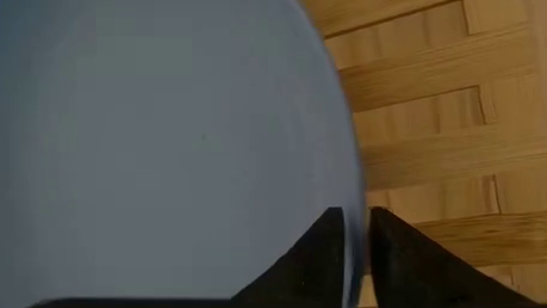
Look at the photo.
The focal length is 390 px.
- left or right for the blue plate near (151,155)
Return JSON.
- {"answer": "left"}
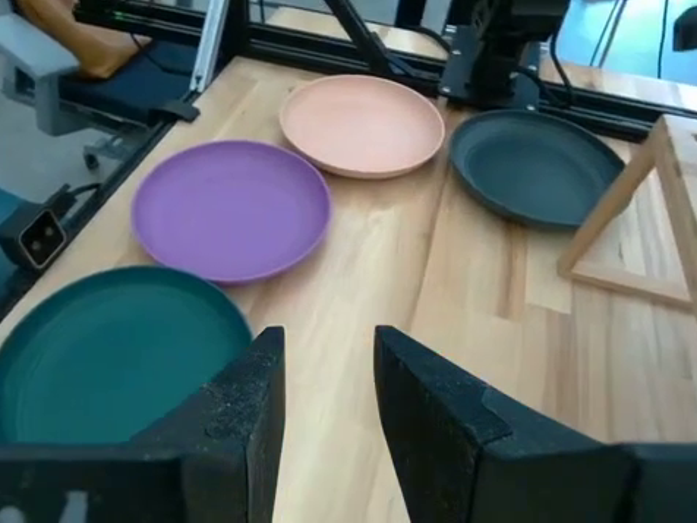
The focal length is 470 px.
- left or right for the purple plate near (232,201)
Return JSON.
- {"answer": "left"}
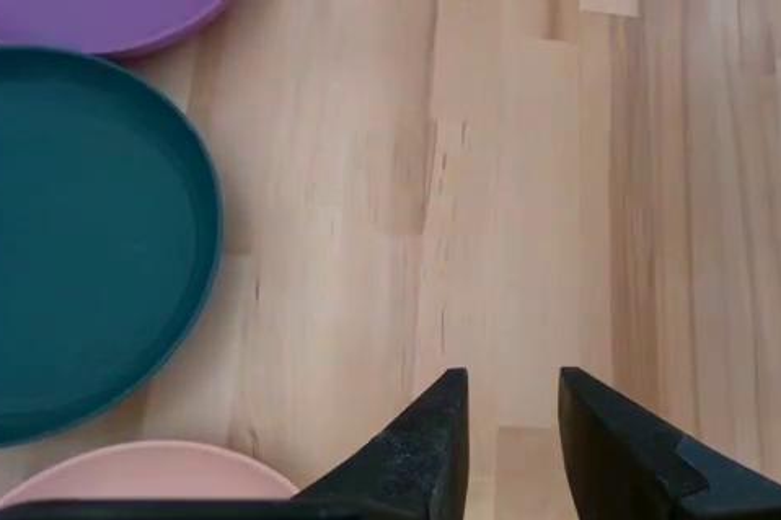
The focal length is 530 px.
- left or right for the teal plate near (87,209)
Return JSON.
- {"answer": "left"}
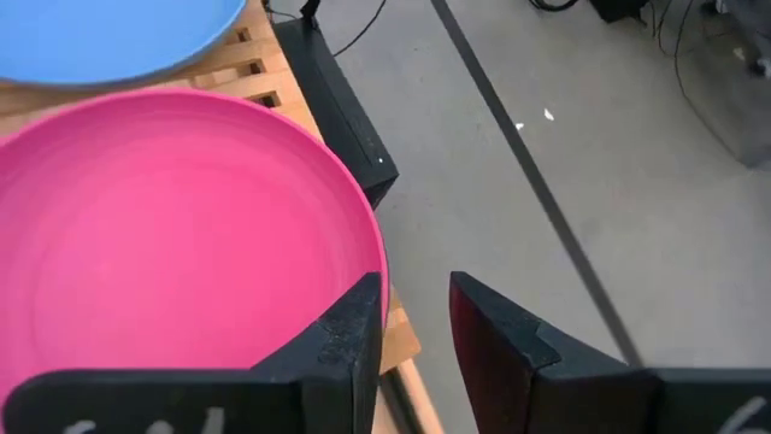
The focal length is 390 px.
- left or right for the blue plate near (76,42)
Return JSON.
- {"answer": "left"}
